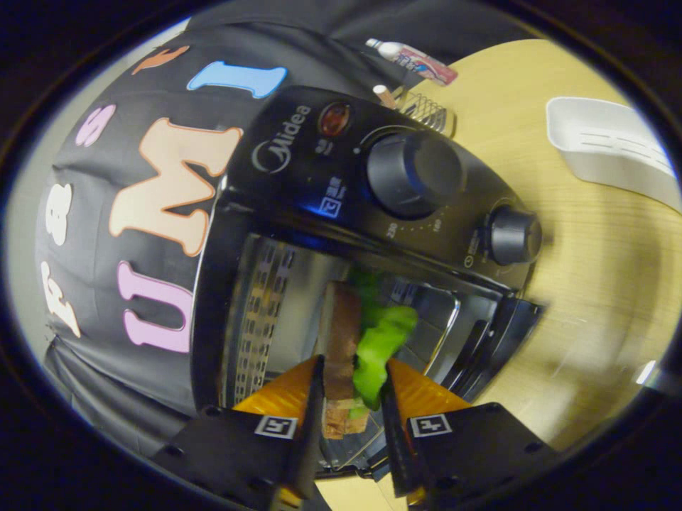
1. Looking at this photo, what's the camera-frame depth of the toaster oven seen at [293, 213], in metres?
0.073 m
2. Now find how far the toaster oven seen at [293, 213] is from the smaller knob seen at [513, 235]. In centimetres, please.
9.3 cm
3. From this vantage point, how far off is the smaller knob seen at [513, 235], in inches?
3.3 in
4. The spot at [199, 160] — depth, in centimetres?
46.0 cm
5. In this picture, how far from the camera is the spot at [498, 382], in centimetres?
12.5 cm
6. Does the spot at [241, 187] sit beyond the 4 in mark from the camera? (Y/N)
N
